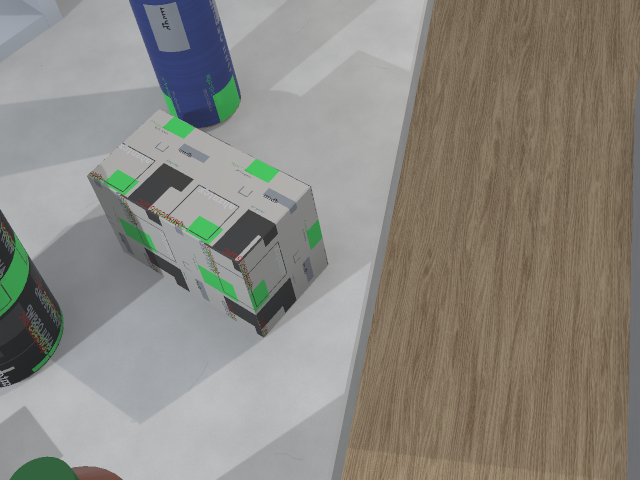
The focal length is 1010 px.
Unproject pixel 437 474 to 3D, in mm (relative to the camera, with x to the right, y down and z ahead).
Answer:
(174, 347, 1495)

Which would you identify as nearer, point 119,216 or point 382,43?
point 119,216

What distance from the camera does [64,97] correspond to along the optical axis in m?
0.758

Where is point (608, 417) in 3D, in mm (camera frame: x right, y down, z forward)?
(432, 266, 1513)

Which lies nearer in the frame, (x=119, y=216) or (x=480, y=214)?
(x=119, y=216)

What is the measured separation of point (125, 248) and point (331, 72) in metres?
0.203

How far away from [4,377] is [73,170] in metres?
0.174

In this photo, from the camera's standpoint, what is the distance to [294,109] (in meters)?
0.717

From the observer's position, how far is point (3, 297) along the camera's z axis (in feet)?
1.822

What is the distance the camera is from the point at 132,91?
2.466ft

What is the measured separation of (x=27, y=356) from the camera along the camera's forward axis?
1.947 feet

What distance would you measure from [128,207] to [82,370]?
0.339ft

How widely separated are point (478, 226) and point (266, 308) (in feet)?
3.980

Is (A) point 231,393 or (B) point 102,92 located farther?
(B) point 102,92

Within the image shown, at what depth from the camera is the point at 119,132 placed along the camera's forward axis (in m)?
0.727

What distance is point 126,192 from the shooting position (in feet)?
1.920

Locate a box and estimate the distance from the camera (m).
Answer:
(212, 220), 0.563 m

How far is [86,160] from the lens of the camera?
0.715 m
